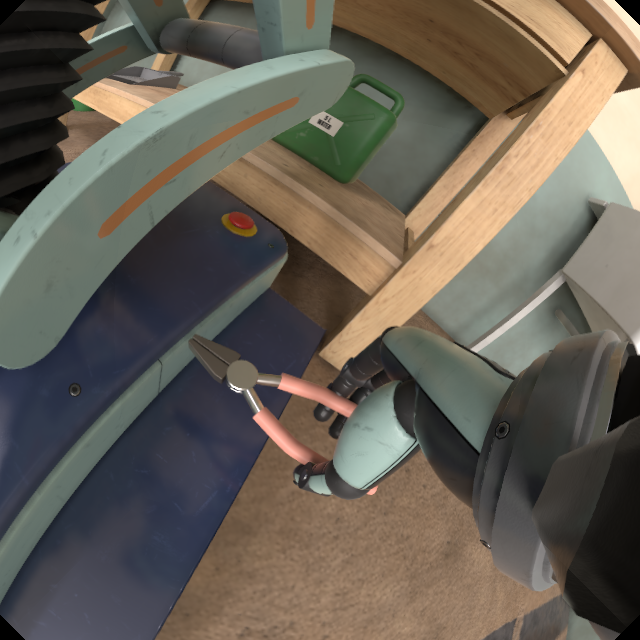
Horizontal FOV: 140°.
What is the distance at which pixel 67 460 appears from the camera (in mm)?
79

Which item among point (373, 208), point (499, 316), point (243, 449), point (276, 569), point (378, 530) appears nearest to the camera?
point (243, 449)

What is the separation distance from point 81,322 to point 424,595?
24.18 inches

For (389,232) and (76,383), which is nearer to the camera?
(76,383)

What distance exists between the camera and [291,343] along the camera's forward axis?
12.28 inches

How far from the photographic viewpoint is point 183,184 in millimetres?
106

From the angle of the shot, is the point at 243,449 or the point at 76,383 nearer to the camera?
the point at 76,383

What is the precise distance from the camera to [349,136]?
46.5cm

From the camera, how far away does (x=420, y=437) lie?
0.225 feet

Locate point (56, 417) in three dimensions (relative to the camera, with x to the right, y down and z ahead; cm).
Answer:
(-13.9, 5.1, 8.1)

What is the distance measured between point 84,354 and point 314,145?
0.578m

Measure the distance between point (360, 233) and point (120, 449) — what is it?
0.397 m

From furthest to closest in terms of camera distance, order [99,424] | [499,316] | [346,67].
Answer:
[499,316]
[346,67]
[99,424]

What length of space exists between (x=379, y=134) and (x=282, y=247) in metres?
0.375

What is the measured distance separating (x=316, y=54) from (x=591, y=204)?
1100 mm

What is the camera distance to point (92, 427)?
100 mm

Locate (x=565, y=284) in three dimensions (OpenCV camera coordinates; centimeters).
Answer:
(99.1, -14.3, 72.2)

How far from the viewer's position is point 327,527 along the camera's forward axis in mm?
296

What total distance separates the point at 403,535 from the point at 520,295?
0.942m

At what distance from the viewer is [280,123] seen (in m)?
0.134

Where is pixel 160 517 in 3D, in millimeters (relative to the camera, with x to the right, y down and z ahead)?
(-112, 139, 123)

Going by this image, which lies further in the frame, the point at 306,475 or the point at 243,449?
the point at 243,449

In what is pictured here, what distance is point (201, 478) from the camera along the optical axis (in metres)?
0.161
